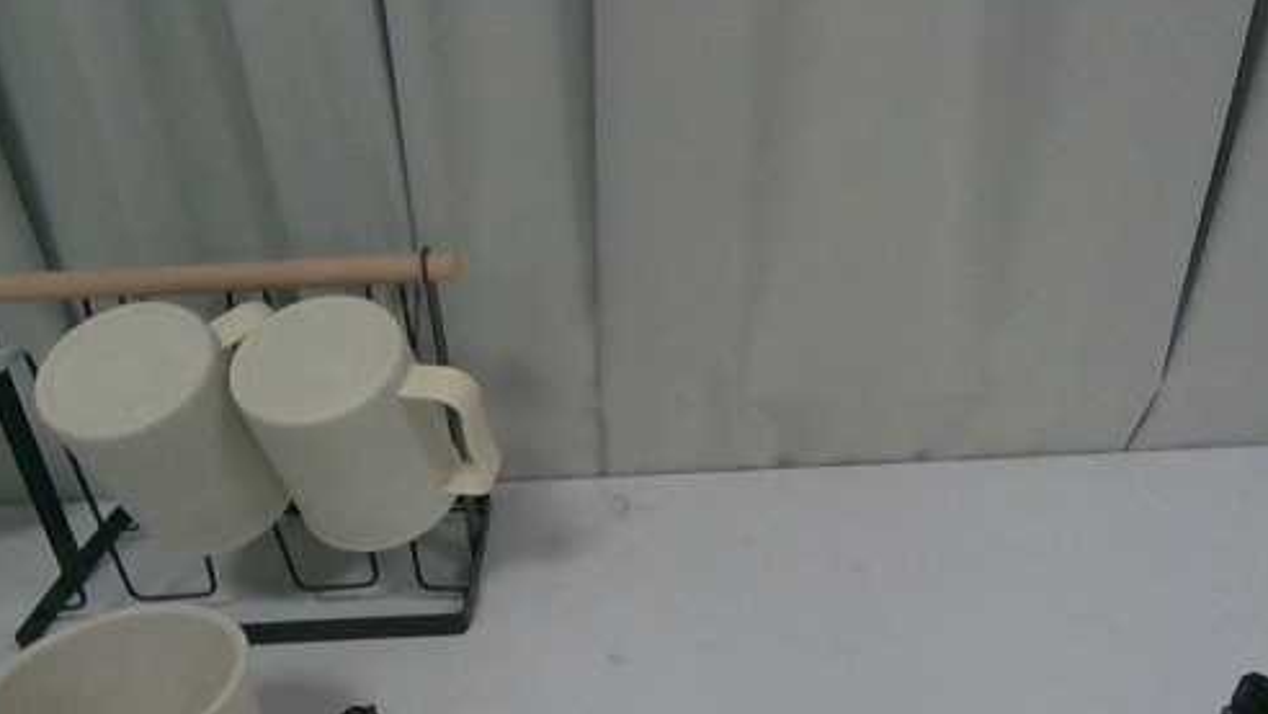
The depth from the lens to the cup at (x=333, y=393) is 17 in.
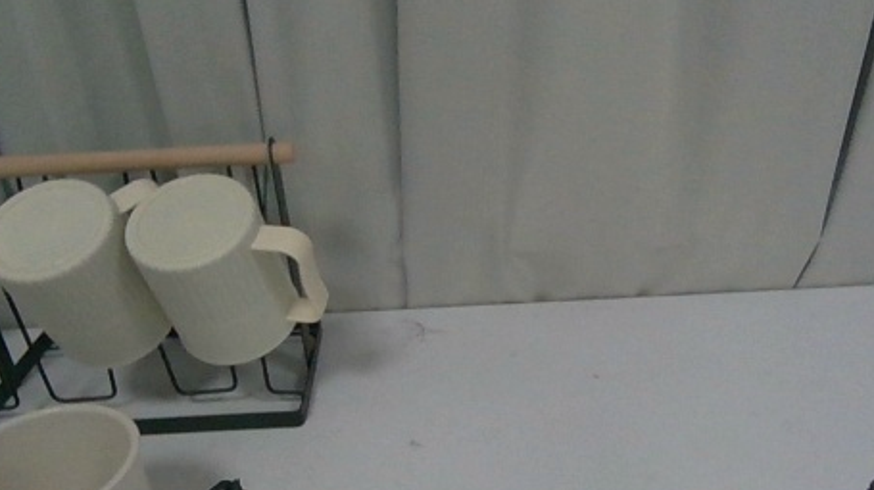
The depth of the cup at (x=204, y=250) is 17 in.
